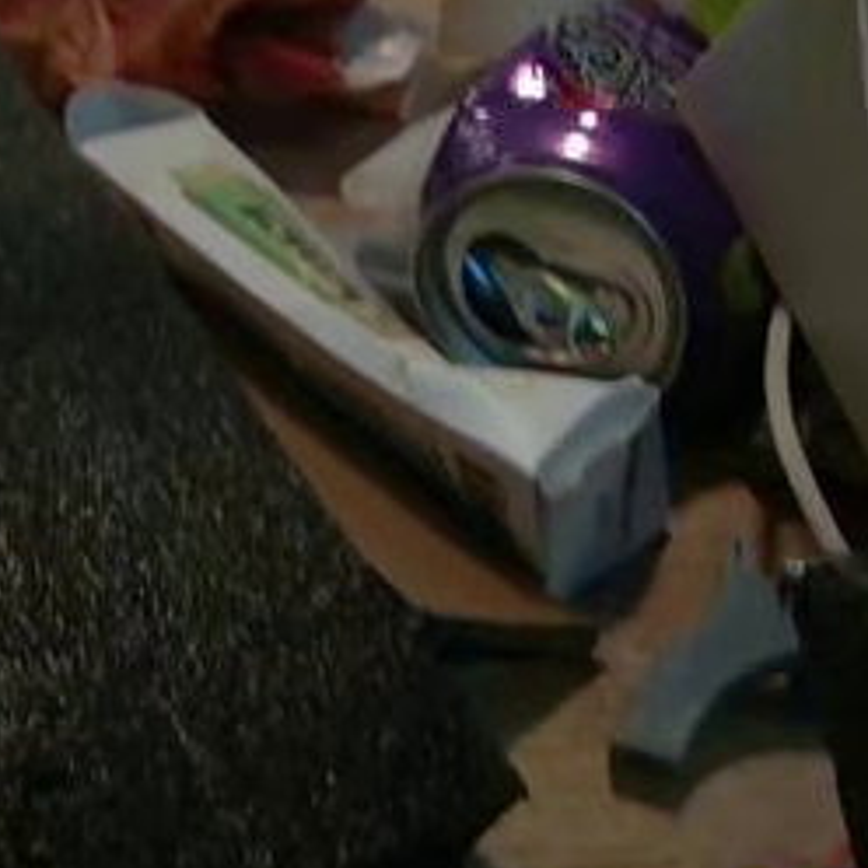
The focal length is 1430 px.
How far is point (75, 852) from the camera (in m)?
0.143
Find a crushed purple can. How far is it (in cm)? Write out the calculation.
Location: (575, 222)
Edges: (436, 151), (736, 219)
Span in pixels = √((736 - 436)² + (219 - 151)²) = 308 px
Actual span ≈ 5.3 cm
Depth = focal length · actual span / span in pixels = 1430 · 5.3 / 308 = 24.6 cm
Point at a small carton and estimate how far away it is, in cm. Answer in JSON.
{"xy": [383, 341], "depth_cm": 22.7}
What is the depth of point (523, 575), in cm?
21.9
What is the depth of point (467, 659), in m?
0.209
